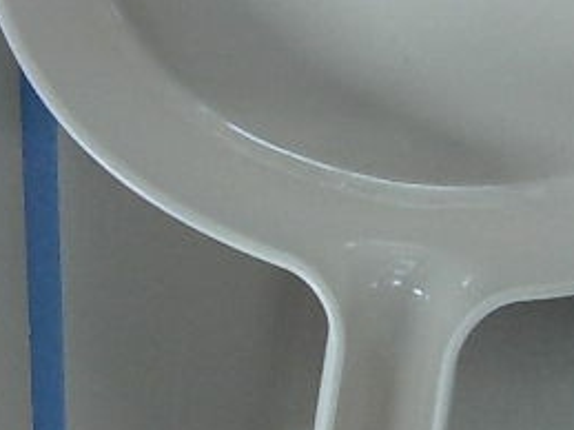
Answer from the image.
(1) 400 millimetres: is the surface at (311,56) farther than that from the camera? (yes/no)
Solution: No.
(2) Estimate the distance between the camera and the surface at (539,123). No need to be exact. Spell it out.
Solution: Two hundred eighty-four millimetres.
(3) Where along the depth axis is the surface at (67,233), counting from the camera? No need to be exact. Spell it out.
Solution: Three hundred five millimetres.
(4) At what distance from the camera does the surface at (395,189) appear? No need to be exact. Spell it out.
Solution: Two hundred ninety millimetres.
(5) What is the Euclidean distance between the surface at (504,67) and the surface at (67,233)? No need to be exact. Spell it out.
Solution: One hundred thirty-two millimetres.
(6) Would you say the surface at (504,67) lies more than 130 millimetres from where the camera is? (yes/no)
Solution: Yes.
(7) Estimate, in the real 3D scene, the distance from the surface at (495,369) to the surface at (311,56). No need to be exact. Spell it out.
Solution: One hundred seven millimetres.
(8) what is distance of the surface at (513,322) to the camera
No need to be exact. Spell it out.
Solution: Three hundred one millimetres.
